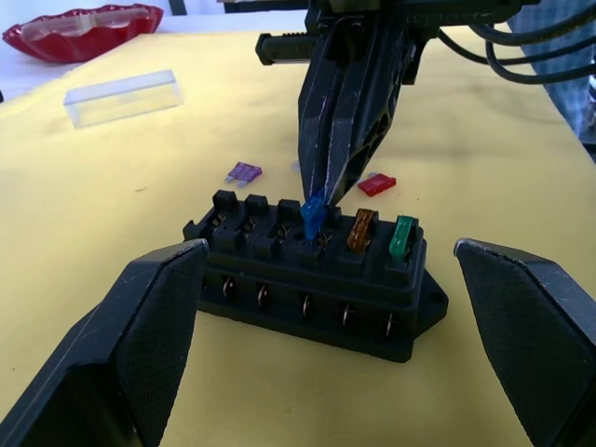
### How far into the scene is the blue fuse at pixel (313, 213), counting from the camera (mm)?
The camera is 134 mm from the blue fuse at pixel (313, 213).

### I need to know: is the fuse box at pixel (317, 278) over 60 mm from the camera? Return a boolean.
True

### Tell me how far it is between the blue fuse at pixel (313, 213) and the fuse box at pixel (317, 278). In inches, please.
About 0.9 in apart.

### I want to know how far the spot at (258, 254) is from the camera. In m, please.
About 0.140 m from the camera.

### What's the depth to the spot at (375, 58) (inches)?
Depth: 5.4 in.

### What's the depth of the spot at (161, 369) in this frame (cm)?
Roughly 7.2 cm from the viewpoint.

